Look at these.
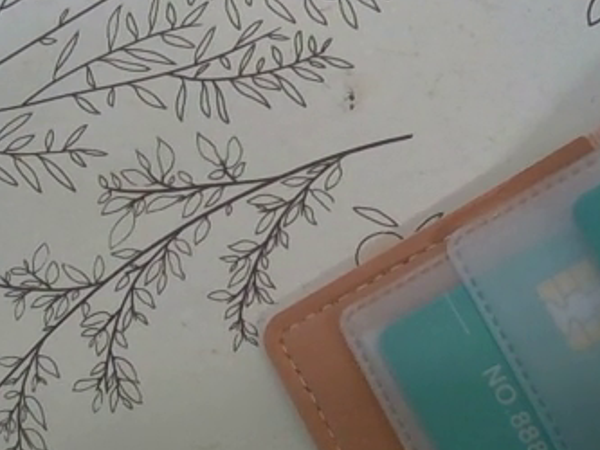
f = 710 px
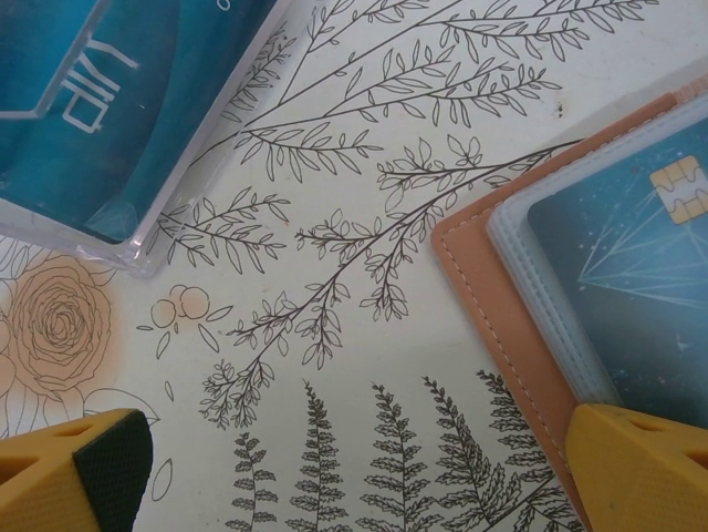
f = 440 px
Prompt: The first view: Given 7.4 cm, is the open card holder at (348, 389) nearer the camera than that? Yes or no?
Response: No.

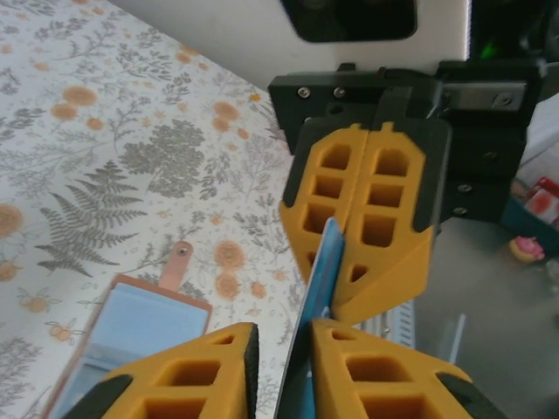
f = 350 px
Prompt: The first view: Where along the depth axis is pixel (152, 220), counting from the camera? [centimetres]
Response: Looks like 12.0 cm.

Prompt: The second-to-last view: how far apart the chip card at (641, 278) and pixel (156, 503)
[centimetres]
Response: Around 13.4 cm, point to point.

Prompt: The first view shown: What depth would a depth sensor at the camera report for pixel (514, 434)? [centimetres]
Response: Depth: 9.9 cm.

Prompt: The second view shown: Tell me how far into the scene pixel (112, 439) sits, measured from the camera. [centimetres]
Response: Estimated at 8.1 cm.

